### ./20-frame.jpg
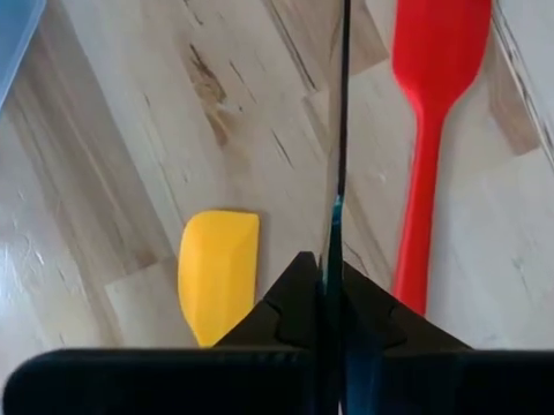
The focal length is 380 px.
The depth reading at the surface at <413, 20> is 16.6 centimeters.
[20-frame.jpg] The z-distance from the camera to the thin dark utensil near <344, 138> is 17.7 centimeters.
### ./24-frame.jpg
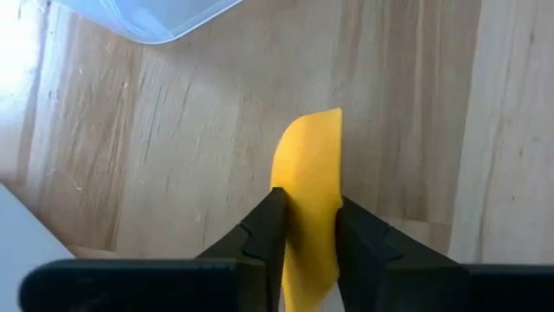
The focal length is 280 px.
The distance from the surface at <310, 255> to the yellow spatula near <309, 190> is 2.1 centimeters.
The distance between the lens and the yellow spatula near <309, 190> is 9.1 centimeters.
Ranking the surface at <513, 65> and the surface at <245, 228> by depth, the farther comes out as the surface at <513, 65>.
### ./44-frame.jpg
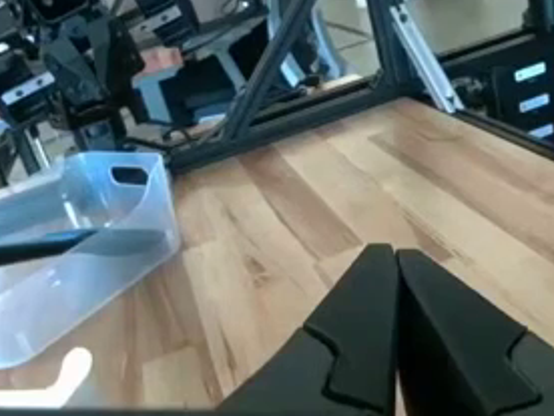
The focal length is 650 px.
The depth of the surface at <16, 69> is 62.2 centimeters.
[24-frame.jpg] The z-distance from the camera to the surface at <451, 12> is 10.5 centimeters.
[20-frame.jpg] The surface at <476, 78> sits 16.3 centimeters from the camera.
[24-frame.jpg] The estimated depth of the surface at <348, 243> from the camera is 8.0 centimeters.
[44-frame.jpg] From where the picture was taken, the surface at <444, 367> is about 7.6 centimeters away.
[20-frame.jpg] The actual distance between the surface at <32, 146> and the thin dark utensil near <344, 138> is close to 17.2 centimeters.
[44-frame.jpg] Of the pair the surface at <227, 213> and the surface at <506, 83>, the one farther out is the surface at <506, 83>.
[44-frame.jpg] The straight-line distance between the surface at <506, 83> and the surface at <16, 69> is 62.0 centimeters.
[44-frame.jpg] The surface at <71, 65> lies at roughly 61.6 centimeters from the camera.
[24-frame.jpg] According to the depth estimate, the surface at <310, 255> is 9.1 centimeters from the camera.
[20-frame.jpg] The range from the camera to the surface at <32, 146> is 21.2 centimeters.
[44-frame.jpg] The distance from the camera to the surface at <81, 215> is 66.5 centimeters.
